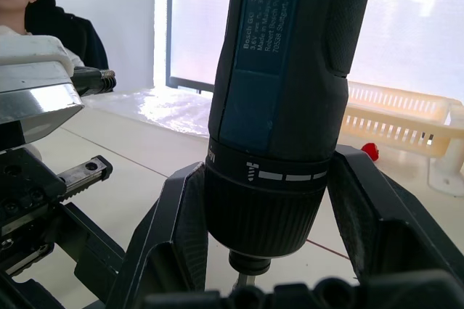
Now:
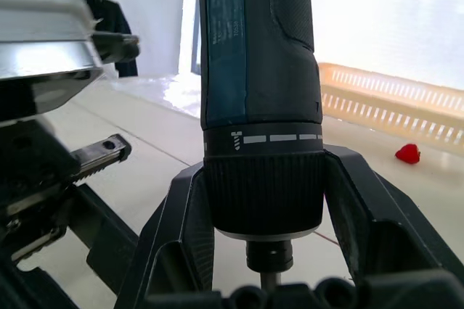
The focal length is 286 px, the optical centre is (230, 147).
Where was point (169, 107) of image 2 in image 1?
[145, 121]
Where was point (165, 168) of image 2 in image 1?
[143, 181]
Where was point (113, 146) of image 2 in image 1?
[95, 167]
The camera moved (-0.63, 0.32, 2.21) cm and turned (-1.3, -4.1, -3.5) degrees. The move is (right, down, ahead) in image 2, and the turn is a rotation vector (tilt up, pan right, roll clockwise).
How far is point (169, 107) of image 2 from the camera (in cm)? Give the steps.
In image 1: (145, 121)
Lens distortion: small
Without the rotation = (145, 121) rotated by (1.3, 4.1, 3.5) degrees = (169, 111)
Parallax in y = 111 - 107 = 4 px, too small to triangulate
Estimated depth ≈ 49.9 cm
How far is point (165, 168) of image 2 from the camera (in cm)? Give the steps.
In image 1: (143, 181)
Lens distortion: small
Without the rotation = (143, 181) rotated by (1.3, 4.1, 3.5) degrees = (163, 169)
Parallax in x = 163 - 165 = -2 px, too small to triangulate
Estimated depth ≈ 31.8 cm
